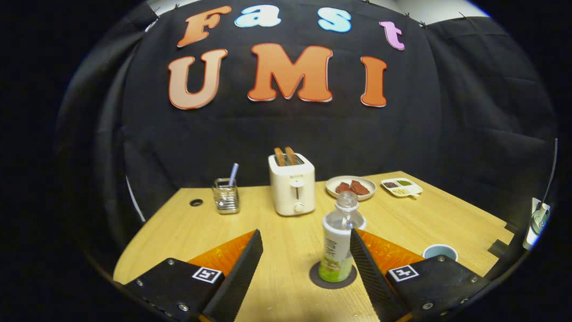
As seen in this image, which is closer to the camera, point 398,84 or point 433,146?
point 398,84

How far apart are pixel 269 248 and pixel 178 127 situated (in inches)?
25.54

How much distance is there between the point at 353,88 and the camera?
0.717 metres

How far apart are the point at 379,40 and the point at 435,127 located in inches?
30.33

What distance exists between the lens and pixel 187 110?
2.083 ft

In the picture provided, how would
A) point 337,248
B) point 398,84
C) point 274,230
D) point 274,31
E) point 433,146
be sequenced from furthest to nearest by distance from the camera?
point 433,146 > point 398,84 > point 274,31 > point 274,230 > point 337,248

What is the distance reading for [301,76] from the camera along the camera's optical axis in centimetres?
66.3

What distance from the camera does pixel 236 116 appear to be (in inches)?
26.55

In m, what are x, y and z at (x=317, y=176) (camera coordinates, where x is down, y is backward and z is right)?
(0.084, -0.799, 0.145)

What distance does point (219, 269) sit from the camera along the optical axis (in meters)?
0.078

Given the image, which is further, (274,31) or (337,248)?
(274,31)

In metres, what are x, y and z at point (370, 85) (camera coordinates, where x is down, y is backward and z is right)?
(-0.434, -0.726, 0.406)

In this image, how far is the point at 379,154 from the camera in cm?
83.1

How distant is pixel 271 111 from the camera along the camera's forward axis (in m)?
0.689

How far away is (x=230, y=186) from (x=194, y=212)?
170mm

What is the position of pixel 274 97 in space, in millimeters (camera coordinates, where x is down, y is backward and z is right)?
(-295, -673, -51)

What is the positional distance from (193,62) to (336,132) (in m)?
0.757

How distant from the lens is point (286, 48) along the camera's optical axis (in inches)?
24.38

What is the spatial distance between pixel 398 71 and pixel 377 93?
25.9 cm

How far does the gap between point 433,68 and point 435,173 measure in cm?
94.4

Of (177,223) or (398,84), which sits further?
(398,84)

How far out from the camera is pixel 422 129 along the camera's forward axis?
2.804 feet

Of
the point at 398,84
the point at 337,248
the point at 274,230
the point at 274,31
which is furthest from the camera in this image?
the point at 398,84
